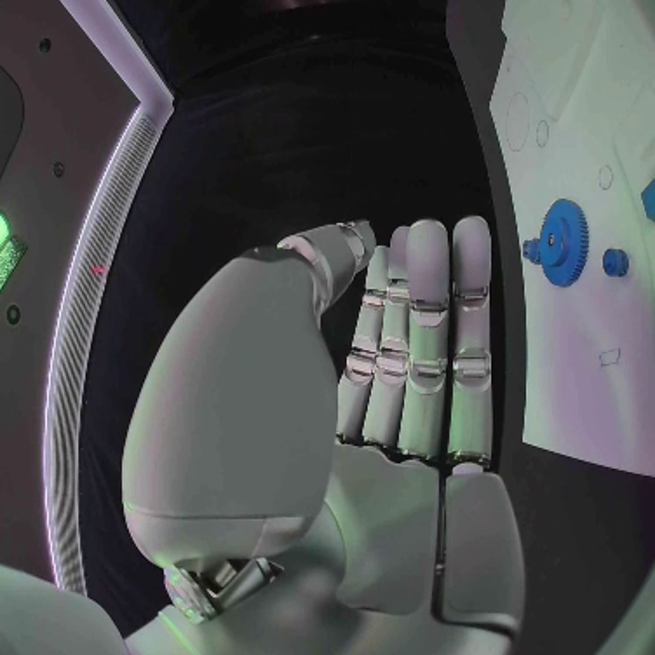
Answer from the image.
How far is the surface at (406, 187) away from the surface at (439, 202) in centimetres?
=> Approx. 12.1cm
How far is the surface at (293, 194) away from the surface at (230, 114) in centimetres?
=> Approx. 73.5cm
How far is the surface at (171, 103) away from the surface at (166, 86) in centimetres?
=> Approx. 13.9cm
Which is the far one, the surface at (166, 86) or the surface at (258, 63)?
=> The surface at (166, 86)
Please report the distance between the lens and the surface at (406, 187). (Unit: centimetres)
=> Approx. 72.8cm
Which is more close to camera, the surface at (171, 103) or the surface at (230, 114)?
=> The surface at (230, 114)
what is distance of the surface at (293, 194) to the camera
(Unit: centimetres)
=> Approx. 84.6cm
